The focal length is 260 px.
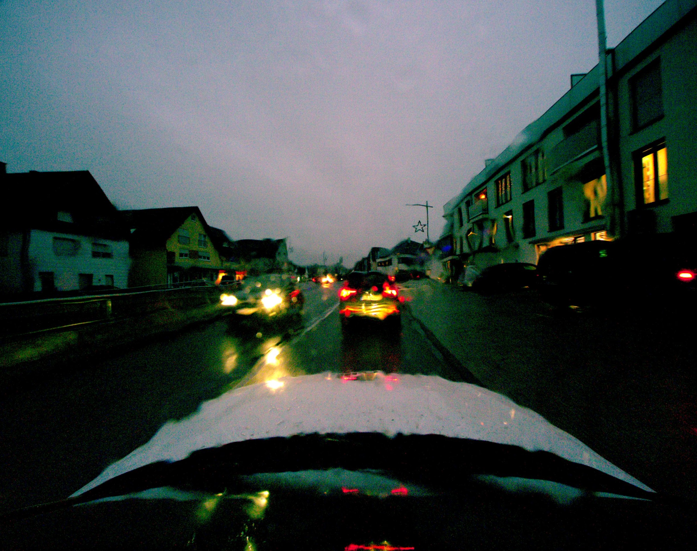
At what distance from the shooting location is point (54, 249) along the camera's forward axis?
2297 centimetres

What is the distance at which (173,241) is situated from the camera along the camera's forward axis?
3525cm

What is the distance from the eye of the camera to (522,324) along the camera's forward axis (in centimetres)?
677

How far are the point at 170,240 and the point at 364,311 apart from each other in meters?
37.5

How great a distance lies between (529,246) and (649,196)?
7447 millimetres

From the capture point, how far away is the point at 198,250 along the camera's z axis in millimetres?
40327

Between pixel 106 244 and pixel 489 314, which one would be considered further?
pixel 106 244

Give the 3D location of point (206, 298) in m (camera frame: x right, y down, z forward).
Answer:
(-5.89, 0.98, 10.49)

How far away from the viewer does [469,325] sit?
7.04 m

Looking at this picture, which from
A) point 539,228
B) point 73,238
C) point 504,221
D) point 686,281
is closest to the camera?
point 686,281

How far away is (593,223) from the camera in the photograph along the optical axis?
13.0 metres

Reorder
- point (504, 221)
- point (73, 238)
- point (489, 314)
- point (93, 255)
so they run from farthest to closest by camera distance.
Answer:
point (93, 255) → point (73, 238) → point (504, 221) → point (489, 314)

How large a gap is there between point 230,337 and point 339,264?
23.1 metres

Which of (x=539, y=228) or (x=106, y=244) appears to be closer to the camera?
(x=539, y=228)

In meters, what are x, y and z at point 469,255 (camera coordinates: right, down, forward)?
(10.92, -1.72, 24.61)

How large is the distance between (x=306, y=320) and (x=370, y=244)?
141 inches

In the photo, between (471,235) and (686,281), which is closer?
(686,281)

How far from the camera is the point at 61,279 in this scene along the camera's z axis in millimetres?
23414

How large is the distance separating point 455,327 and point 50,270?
108 ft

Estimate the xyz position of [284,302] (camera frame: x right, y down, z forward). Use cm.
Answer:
(-228, 93, 858)

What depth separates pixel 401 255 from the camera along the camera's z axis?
7290 cm

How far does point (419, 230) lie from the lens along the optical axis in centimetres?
2654

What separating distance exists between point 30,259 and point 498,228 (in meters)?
38.9
